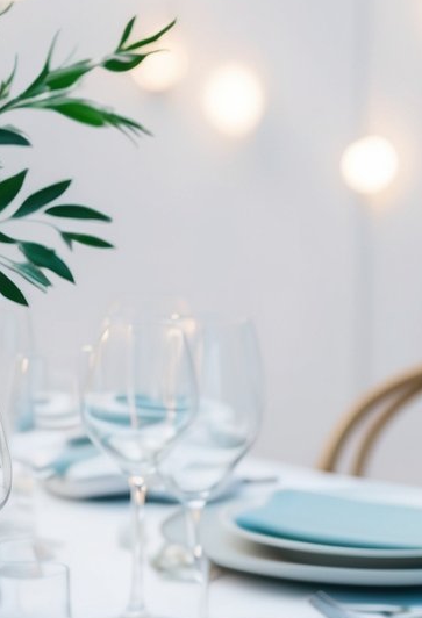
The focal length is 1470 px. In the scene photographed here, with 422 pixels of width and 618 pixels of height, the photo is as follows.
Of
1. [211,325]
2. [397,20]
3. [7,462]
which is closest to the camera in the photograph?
[7,462]

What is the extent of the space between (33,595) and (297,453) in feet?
7.02

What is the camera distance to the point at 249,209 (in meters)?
3.16

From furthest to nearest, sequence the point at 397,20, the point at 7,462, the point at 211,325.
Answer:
1. the point at 397,20
2. the point at 211,325
3. the point at 7,462

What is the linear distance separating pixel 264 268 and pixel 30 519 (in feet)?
6.22

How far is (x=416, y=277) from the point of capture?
3.00 metres

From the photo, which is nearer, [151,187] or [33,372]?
[33,372]

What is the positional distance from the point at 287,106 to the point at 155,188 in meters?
0.35

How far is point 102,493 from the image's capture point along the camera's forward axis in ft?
4.79

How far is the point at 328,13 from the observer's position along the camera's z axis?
3.02m

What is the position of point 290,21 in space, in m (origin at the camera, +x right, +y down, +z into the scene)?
(0.17, -0.61, 3.07)

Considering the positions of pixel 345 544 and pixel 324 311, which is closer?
pixel 345 544

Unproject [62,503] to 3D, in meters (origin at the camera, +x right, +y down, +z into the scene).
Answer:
(-0.15, 0.19, 1.45)

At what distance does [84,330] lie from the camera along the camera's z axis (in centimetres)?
323

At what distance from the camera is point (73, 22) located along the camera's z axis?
3163 millimetres

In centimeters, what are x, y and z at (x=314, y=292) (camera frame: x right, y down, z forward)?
(22, -4, 311)

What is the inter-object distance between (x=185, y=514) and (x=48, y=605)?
0.79 ft

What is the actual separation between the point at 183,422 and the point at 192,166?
7.21 feet

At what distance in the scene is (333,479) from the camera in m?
1.56

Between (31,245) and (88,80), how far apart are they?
7.27ft

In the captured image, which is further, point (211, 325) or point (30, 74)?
point (30, 74)

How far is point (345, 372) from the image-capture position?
309 centimetres

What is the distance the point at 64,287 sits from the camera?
3.24 metres
